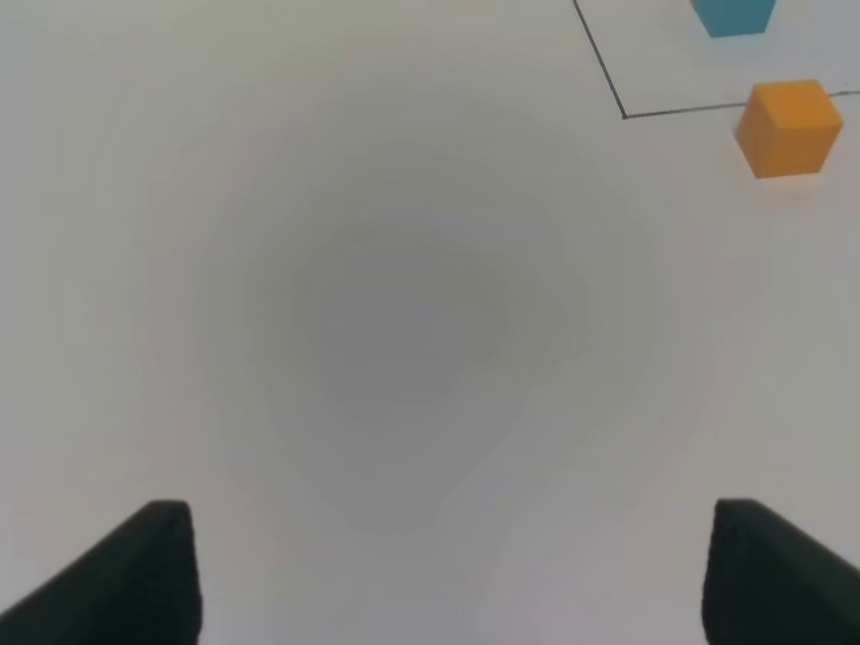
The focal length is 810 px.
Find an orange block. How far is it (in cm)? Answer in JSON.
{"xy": [789, 126], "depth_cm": 47.0}
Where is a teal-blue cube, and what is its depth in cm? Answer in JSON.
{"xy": [718, 23], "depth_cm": 57.1}
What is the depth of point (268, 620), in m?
0.343
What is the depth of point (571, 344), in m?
0.421
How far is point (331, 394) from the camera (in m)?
0.408
